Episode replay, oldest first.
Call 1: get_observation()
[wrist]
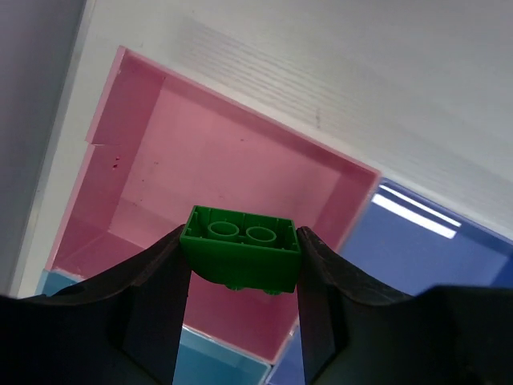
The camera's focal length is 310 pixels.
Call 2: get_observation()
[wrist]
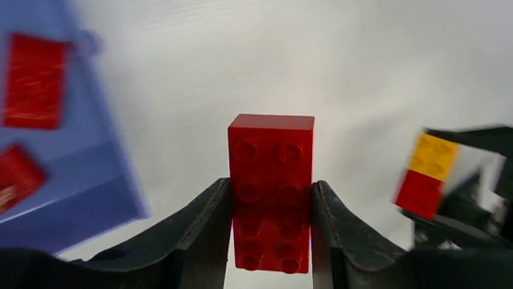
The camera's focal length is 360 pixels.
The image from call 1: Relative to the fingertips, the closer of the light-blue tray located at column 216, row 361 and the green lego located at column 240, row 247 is the green lego.
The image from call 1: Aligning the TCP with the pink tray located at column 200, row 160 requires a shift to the left.
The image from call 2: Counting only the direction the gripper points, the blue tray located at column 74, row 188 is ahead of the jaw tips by 67 mm.
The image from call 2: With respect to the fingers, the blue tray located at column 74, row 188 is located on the left.
